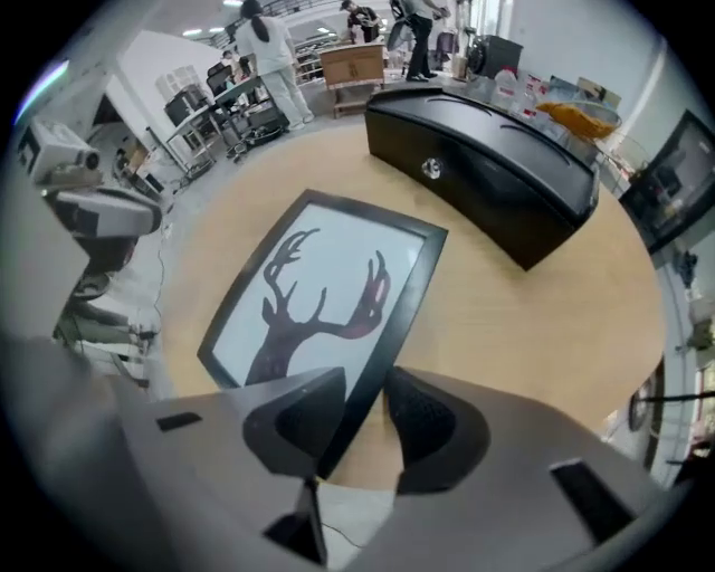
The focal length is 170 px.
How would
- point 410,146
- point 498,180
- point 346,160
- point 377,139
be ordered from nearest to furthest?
point 498,180
point 410,146
point 377,139
point 346,160

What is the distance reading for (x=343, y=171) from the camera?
19.5 centimetres

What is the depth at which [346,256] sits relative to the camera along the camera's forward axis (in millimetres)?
124

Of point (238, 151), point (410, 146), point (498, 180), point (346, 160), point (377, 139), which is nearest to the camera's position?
point (498, 180)

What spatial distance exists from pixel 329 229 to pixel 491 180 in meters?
0.141

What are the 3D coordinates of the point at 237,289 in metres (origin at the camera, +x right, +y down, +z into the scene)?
(-0.123, 0.005, 0.142)

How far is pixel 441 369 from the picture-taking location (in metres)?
0.102

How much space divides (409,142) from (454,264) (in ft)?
0.436

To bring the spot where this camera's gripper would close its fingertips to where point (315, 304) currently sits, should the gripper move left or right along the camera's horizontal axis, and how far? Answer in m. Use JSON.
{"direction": "left", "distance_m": 0.027}

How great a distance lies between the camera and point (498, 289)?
0.382 feet

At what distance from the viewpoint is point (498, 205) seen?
106 millimetres

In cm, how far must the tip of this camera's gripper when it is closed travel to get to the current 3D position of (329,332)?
2.7

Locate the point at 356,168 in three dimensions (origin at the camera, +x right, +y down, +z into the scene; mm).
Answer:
(-9, -153, 195)

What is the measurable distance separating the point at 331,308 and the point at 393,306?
43mm

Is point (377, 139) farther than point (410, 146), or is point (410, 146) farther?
point (377, 139)

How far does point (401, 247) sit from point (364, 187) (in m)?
0.105

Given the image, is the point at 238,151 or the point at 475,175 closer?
the point at 475,175

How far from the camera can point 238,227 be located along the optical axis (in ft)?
0.609

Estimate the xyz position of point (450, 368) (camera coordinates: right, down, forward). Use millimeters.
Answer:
(60, 58, 102)

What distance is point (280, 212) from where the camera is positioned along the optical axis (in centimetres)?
18.1

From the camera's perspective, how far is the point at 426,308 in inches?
4.72

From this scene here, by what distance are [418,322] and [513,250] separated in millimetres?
107

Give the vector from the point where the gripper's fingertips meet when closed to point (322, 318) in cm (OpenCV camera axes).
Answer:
(-2.2, -2.9, 0.7)

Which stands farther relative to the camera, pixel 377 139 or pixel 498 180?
pixel 377 139

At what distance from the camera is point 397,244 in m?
0.123

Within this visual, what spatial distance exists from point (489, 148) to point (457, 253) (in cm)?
9.0
